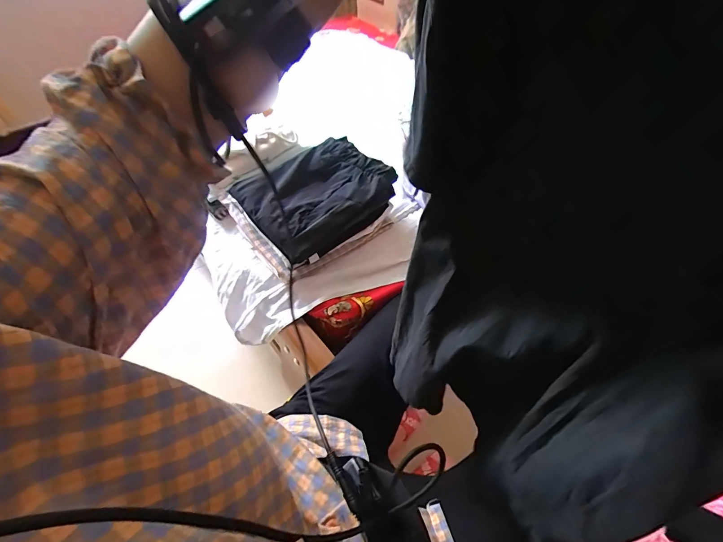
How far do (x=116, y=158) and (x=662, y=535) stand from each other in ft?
2.46

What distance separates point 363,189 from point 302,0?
1.670 ft

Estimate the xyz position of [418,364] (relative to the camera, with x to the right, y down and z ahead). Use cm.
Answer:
(7.7, 12.6, 46.6)

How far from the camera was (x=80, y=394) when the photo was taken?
0.604 feet

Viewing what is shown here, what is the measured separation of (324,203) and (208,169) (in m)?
0.44

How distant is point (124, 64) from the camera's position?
0.21 metres

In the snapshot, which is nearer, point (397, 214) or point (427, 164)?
point (427, 164)

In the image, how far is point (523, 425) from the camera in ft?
1.33

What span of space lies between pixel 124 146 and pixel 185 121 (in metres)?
0.04

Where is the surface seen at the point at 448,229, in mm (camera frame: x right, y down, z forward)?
(113, -54, 448)

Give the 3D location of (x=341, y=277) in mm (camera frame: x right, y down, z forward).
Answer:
(-41, 13, 705)

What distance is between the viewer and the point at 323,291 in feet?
2.24

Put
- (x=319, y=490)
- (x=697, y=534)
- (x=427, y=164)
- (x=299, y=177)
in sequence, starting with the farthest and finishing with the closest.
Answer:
(x=299, y=177)
(x=697, y=534)
(x=427, y=164)
(x=319, y=490)

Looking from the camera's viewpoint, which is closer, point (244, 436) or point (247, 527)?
point (247, 527)

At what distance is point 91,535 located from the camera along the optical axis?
0.17 meters

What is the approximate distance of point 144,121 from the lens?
0.735 feet

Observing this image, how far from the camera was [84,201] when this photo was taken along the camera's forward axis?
202 mm

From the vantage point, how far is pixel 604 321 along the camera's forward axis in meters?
0.36

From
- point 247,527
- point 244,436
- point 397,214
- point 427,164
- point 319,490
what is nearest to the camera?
point 247,527

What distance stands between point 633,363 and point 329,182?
23.31 inches

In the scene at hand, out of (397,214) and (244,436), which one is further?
(397,214)

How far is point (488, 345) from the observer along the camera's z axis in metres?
0.41

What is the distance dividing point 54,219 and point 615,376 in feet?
1.53
